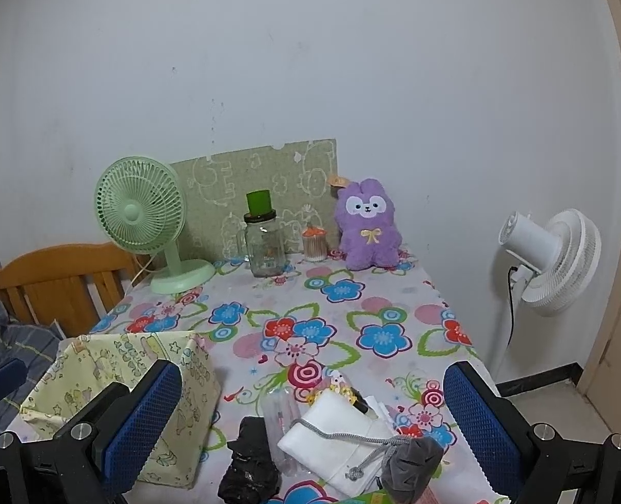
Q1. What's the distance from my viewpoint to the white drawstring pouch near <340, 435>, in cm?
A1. Roughly 23 cm.

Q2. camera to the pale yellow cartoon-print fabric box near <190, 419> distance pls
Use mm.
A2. Maybe 267 mm.

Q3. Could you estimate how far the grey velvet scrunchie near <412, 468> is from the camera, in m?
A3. Maybe 0.19 m.

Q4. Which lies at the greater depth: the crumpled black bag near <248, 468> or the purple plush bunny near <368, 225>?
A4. Farther: the purple plush bunny

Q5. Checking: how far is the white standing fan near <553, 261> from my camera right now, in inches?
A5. The white standing fan near <553, 261> sits about 24 in away.

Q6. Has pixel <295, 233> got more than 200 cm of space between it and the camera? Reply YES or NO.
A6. NO.

